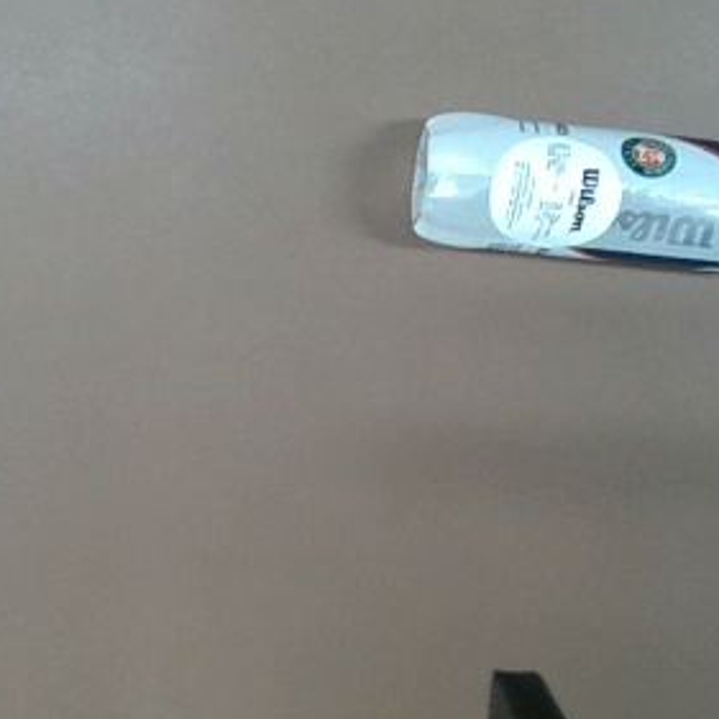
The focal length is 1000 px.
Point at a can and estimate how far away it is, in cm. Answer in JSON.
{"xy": [500, 185], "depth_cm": 53.1}
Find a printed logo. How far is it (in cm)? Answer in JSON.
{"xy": [648, 154], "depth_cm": 53.4}
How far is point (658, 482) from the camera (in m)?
0.636
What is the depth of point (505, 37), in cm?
59.1
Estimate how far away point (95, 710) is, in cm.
68.1
